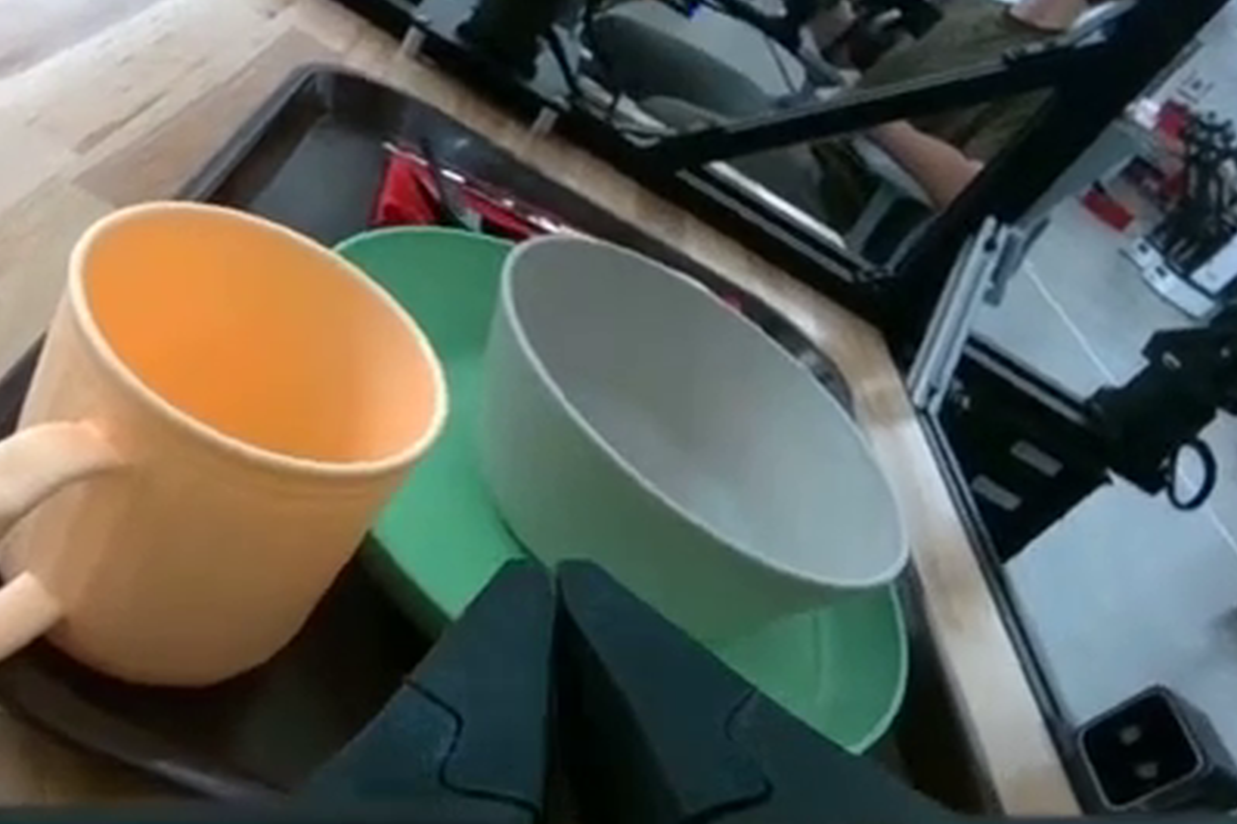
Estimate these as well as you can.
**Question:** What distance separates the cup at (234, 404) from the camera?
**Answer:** From the viewpoint of this photo, the cup at (234, 404) is 282 mm away.

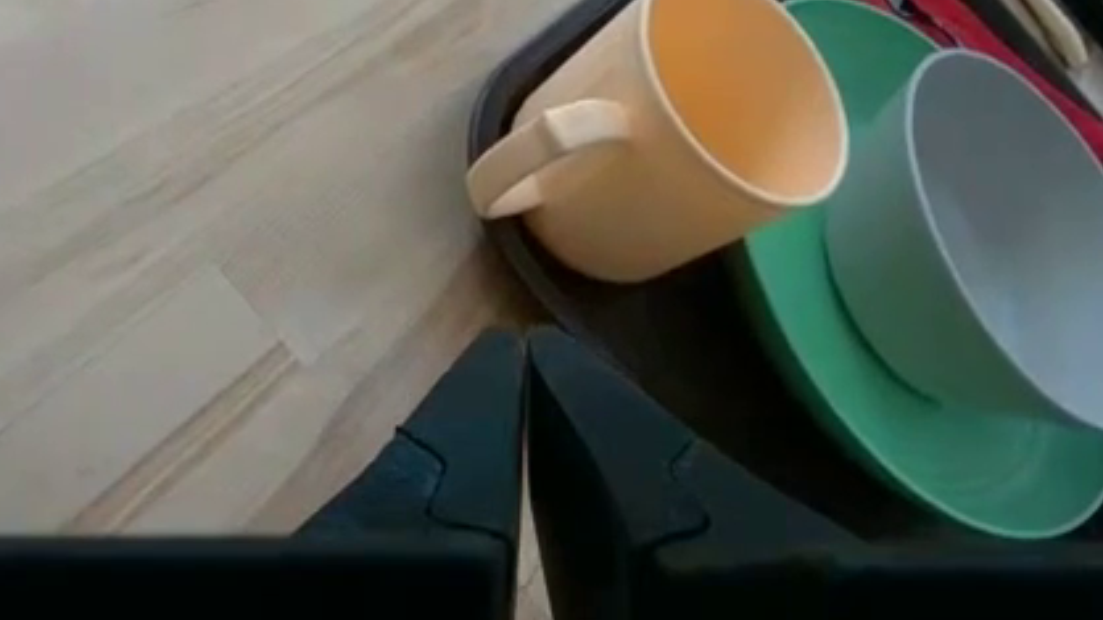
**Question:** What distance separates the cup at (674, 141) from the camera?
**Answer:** From the viewpoint of this photo, the cup at (674, 141) is 250 mm away.

